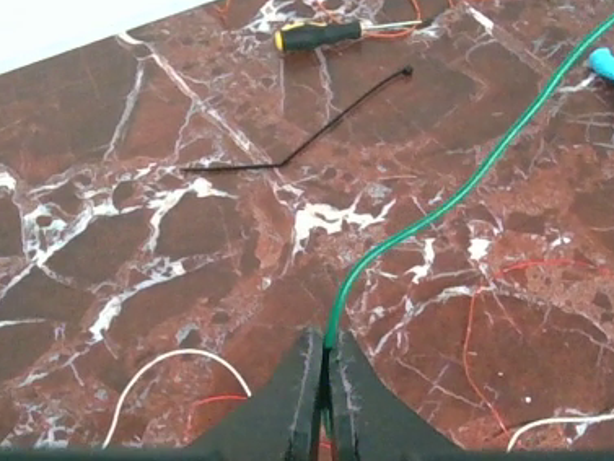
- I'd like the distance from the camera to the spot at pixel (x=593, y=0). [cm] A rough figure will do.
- I'd estimate 64 centimetres.
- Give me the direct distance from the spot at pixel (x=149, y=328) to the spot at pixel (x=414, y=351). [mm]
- Approximately 193 millimetres.
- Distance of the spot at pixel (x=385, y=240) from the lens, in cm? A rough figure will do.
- The depth is 50 centimetres.
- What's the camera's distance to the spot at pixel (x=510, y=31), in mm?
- Maybe 622 millimetres.
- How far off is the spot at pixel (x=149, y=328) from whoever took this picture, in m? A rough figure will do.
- Estimated at 0.47 metres.
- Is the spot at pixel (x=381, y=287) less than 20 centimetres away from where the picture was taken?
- No
